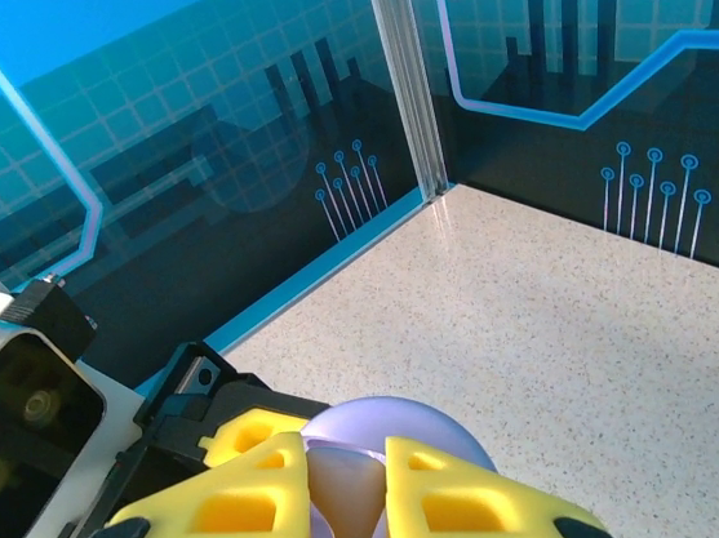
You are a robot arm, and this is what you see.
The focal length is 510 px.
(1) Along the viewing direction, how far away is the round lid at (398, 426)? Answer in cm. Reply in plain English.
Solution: That's 10.7 centimeters.
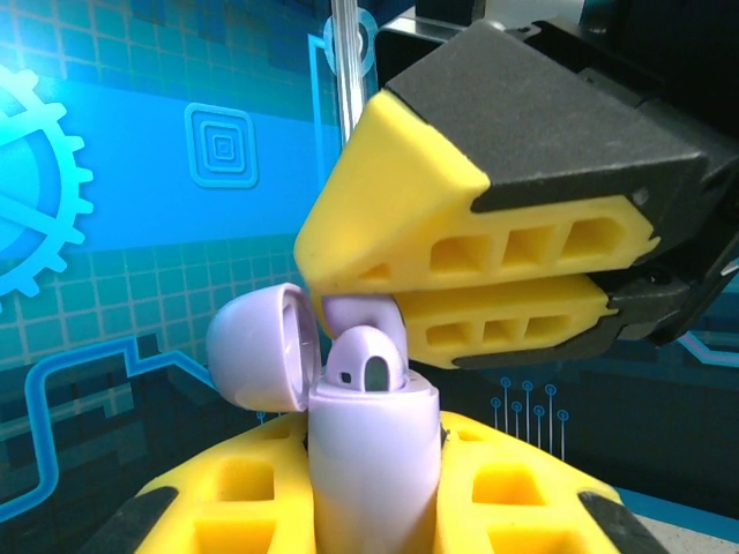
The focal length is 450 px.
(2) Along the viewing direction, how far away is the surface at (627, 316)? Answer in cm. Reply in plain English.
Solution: That's 10.1 centimeters.
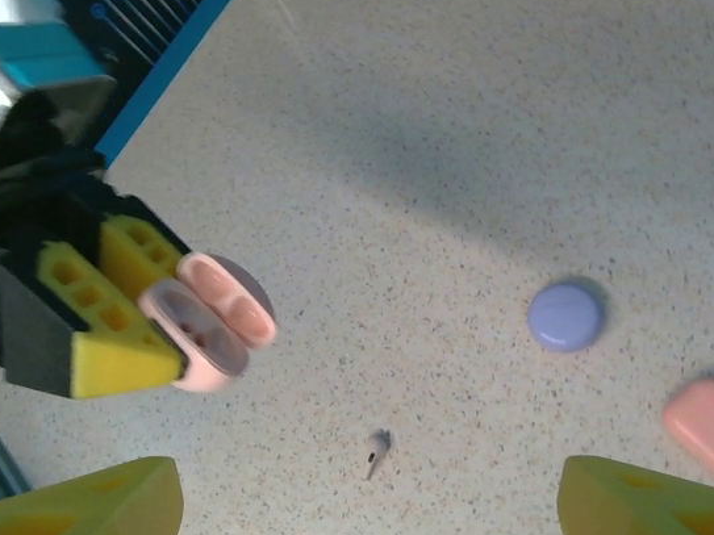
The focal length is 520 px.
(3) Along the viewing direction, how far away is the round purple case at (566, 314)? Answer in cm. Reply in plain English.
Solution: That's 34.8 centimeters.
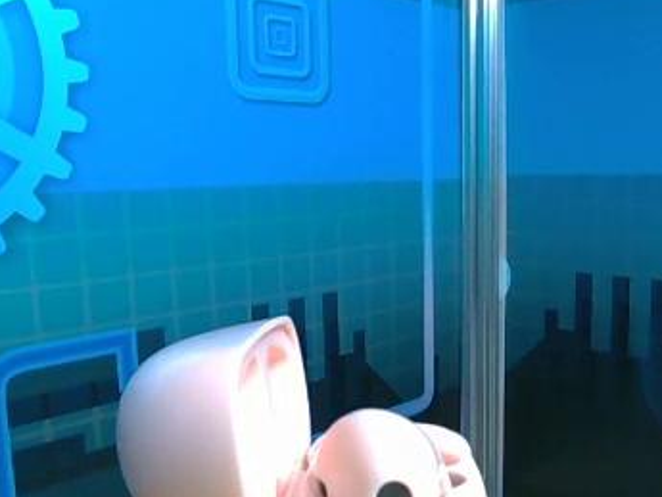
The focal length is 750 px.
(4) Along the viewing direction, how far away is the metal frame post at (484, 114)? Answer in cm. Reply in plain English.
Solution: That's 84.8 centimeters.
